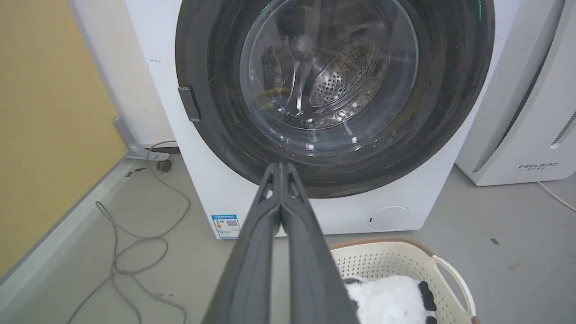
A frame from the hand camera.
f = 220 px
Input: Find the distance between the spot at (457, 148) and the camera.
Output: 461 mm
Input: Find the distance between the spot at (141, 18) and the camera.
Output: 324 mm
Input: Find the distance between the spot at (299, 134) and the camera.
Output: 476 mm
